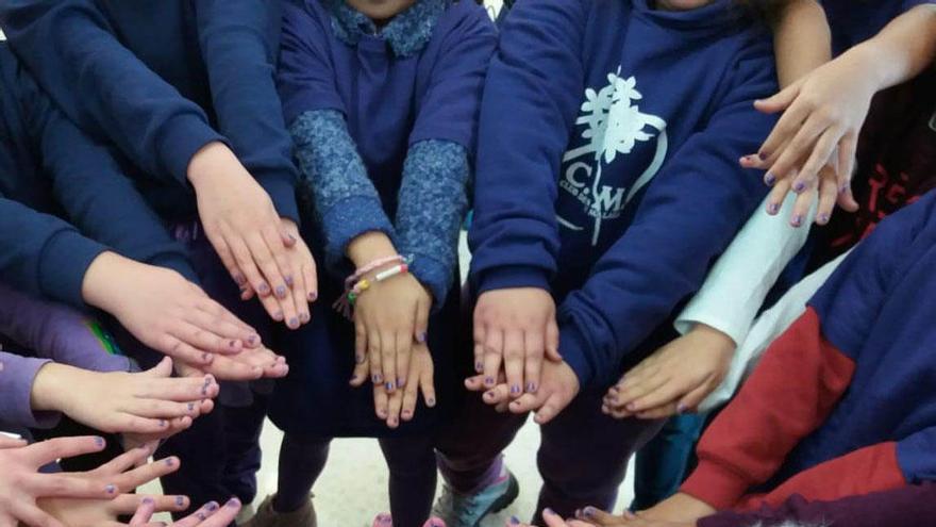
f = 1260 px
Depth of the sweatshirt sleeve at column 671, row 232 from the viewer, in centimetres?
approx. 118.2 centimetres
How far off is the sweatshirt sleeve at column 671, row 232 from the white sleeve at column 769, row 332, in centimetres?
approx. 14.4 centimetres
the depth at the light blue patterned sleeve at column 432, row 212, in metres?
approx. 1.226 metres
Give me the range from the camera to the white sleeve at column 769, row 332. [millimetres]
approx. 1218 millimetres
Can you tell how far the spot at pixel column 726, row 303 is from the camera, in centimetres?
approx. 119.4 centimetres
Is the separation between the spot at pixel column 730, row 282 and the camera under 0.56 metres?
no
